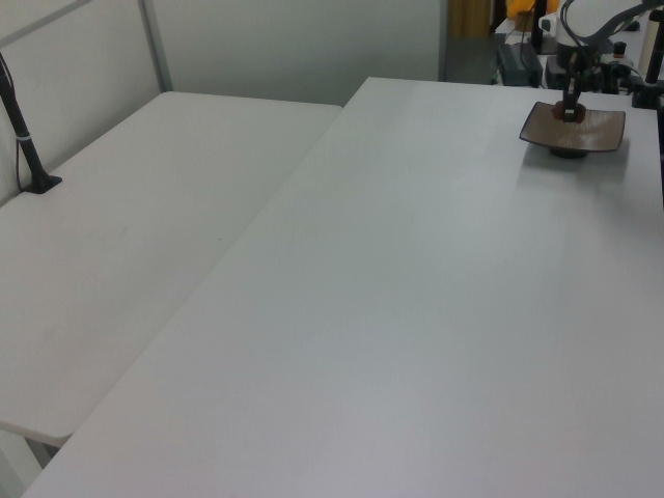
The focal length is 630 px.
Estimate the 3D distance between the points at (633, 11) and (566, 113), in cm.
34.0
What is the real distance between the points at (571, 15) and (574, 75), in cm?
20.1
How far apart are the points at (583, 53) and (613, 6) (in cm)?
20.6
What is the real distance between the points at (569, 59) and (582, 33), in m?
0.167
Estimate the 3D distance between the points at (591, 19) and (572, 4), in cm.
4.6
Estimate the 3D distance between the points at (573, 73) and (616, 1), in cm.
24.6
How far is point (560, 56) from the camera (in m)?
1.268
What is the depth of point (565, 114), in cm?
135.7
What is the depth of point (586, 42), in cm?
111.2
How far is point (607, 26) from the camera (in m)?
1.063
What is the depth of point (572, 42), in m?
1.223
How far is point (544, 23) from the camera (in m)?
1.284
